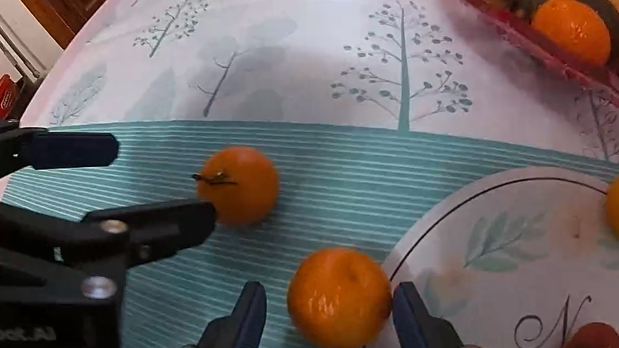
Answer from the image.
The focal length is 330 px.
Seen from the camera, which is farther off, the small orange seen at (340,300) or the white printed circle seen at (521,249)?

The white printed circle.

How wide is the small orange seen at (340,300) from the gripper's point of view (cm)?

3.8 centimeters.

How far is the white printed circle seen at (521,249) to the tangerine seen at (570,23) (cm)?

11.4 centimeters.

